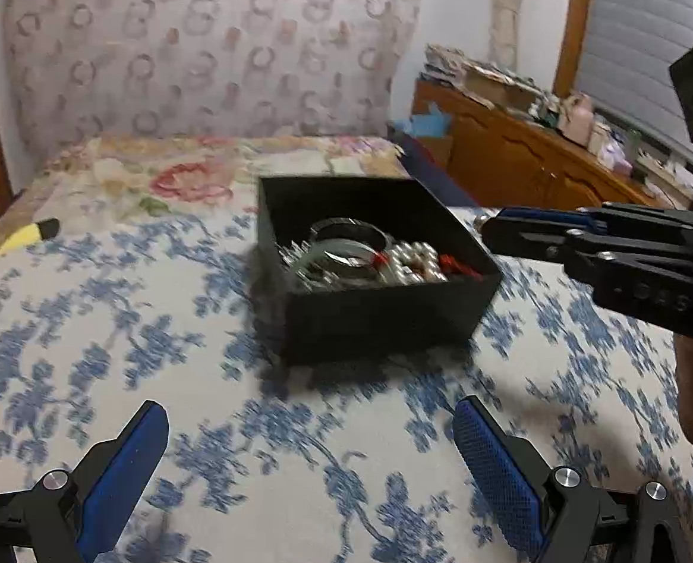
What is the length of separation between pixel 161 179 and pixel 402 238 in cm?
93.3

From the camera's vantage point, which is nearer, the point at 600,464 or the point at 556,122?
the point at 600,464

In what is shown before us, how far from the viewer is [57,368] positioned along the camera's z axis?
0.159 meters

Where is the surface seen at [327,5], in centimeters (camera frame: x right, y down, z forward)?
(-6.2, -150.5, 157.0)

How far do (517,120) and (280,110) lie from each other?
126.1 centimetres

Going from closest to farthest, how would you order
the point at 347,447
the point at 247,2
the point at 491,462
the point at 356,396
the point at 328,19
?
1. the point at 491,462
2. the point at 347,447
3. the point at 356,396
4. the point at 247,2
5. the point at 328,19

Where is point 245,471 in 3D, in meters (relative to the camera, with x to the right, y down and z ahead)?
(-0.044, 0.086, 0.145)

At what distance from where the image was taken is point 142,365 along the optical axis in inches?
6.96

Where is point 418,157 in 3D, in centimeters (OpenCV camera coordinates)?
(28.1, -47.7, 133.5)

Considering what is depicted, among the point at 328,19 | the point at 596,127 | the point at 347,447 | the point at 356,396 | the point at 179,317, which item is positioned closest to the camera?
the point at 347,447

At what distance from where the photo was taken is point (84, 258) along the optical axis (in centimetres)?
23.6

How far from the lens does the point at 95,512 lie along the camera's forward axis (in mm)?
53

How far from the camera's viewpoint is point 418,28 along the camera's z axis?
71.62 inches

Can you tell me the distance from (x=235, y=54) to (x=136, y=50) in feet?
1.735

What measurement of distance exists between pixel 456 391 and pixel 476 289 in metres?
0.060

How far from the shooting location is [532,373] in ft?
0.719

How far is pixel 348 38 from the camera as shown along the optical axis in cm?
172.5

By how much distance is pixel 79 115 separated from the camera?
1.419 meters

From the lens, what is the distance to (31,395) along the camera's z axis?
141 millimetres

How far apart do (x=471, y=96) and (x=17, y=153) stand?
2515 millimetres

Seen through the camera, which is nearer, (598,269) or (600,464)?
(598,269)

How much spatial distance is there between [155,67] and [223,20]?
0.428m

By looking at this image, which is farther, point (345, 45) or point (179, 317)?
point (345, 45)
